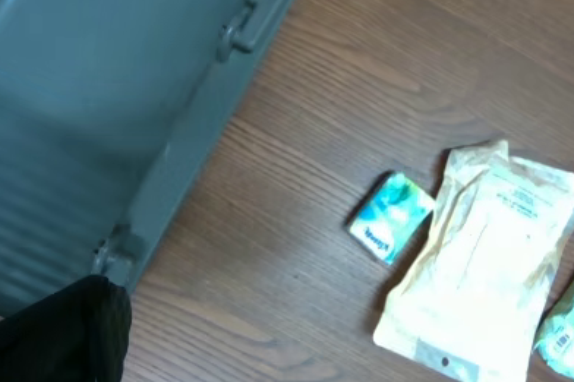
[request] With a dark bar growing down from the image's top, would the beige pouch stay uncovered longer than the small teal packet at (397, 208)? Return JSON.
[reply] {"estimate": "yes"}
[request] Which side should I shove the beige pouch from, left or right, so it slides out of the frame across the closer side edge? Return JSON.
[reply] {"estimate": "left"}
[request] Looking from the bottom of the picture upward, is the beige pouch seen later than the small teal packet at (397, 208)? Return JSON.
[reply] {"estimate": "no"}
